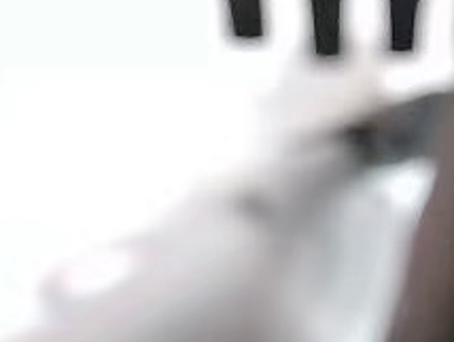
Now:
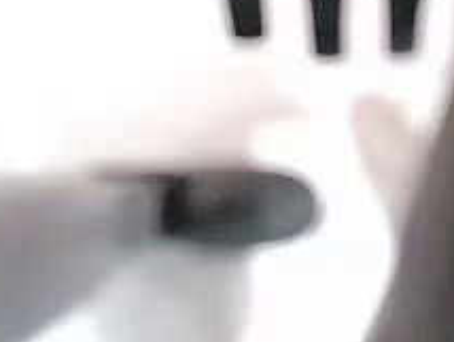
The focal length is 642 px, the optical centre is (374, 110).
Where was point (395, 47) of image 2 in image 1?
on the gripper
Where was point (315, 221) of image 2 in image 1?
out of view
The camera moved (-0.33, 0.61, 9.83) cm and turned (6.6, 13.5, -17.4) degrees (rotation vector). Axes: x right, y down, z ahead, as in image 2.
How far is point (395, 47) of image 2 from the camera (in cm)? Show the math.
Same point in image 1: it moves with the camera, so can't triangulate
Depth ≈ 16.1 cm
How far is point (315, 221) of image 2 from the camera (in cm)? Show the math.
Same point in image 1: out of view, so can't triangulate
Depth ≈ 45.3 cm
